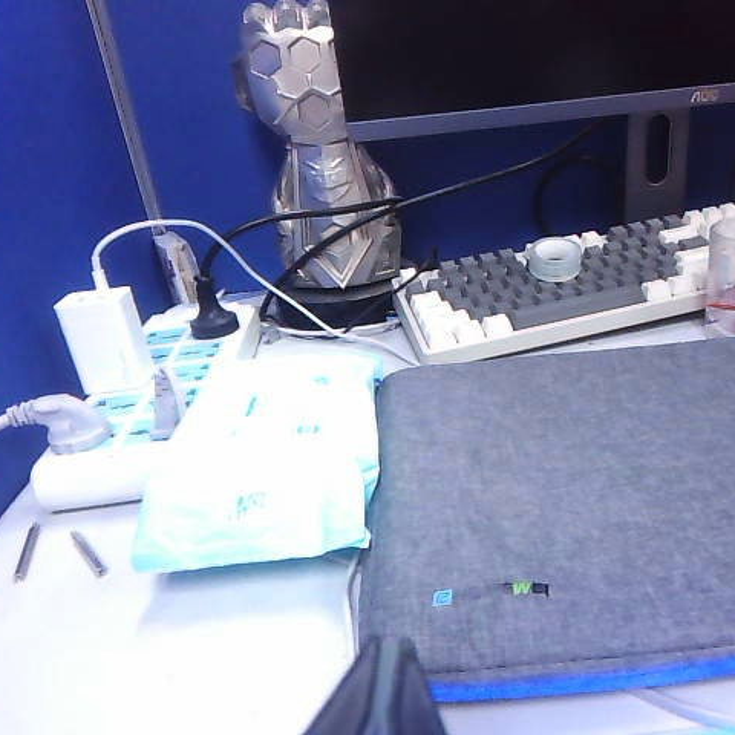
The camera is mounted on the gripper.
Question: Ignoring left-right and up-down, how far ahead of the fingers along the approach axis is the power strip at pixel x=123, y=431? I need it in millimeters.
Answer: ~303 millimeters

Question: Give me the depth of the gray bag at pixel x=674, y=490. I need it in millimeters.
Answer: ~357 millimeters

Question: Where's the power strip at pixel x=123, y=431 relative to the claw, left or right?
Answer: Left

